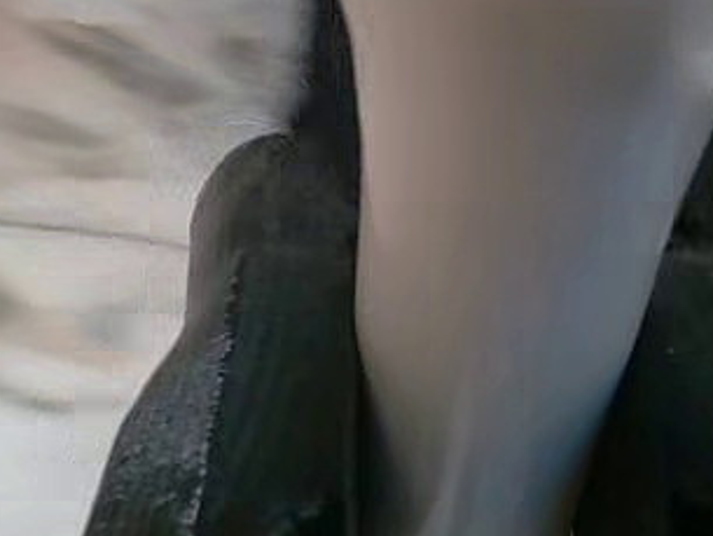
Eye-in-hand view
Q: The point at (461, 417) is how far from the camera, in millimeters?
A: 68 mm.
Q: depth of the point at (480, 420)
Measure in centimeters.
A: 6.8 cm.
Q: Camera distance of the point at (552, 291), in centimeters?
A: 6.0 cm.
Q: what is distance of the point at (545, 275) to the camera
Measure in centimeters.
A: 6.0 cm.
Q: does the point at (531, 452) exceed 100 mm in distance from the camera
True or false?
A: False.
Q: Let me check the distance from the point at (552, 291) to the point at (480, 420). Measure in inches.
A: 0.5 in.
